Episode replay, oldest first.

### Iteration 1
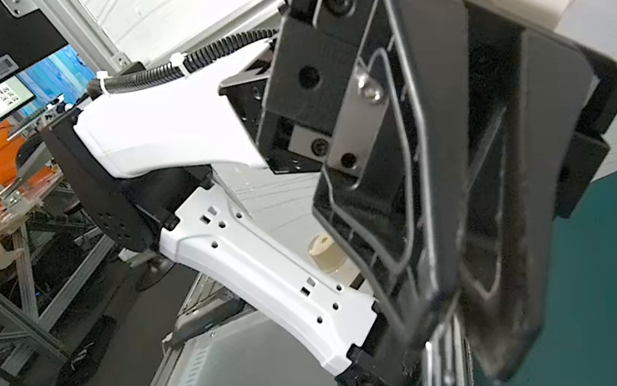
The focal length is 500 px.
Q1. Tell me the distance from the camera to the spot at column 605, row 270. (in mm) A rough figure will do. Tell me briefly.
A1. 518 mm from the camera.


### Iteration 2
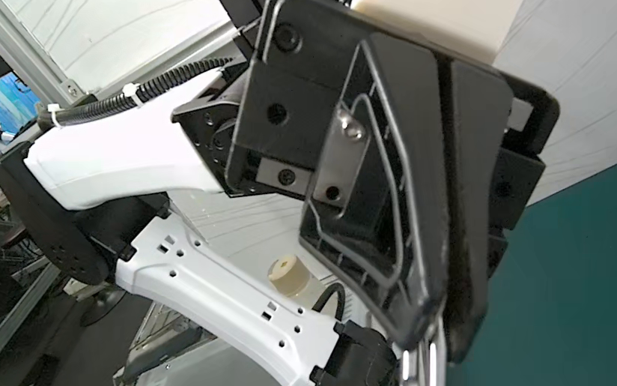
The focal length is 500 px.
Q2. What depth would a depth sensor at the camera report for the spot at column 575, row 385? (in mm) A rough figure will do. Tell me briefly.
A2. Approximately 451 mm.

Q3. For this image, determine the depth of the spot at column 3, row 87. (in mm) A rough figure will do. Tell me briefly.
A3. Its depth is about 841 mm.

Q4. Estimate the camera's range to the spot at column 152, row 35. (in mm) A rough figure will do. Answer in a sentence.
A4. The camera is 683 mm from the spot at column 152, row 35.


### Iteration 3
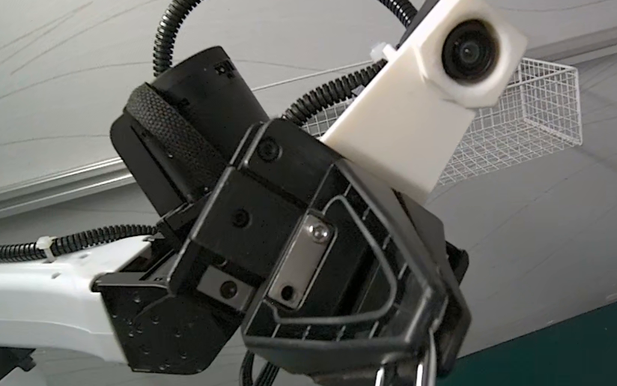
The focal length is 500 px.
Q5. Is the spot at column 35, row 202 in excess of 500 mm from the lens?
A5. yep

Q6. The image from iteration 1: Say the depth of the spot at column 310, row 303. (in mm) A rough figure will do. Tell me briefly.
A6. 447 mm from the camera.

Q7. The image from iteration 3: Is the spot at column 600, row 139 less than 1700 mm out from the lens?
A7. yep

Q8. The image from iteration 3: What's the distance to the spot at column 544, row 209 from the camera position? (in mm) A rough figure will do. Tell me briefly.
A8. Somewhere near 730 mm.

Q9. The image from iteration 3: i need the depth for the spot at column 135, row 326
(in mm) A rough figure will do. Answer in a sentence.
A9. The camera is 284 mm from the spot at column 135, row 326.

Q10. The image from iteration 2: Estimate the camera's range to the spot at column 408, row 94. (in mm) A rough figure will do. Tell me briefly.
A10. The spot at column 408, row 94 sits about 124 mm away.

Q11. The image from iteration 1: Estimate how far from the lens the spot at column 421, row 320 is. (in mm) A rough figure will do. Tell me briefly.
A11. I'd say 88 mm.

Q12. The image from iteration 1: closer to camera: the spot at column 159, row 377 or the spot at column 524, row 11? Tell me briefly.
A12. The spot at column 524, row 11 sits closer.

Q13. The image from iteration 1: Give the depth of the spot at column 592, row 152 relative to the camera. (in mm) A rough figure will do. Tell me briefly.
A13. Its depth is about 150 mm.

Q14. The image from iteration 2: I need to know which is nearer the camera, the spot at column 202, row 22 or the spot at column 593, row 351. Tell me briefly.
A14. Going with the spot at column 593, row 351.

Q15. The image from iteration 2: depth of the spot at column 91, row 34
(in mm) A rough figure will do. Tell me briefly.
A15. Roughly 695 mm.

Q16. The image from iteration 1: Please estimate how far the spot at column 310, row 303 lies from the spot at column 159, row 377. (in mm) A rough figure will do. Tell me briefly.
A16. 594 mm

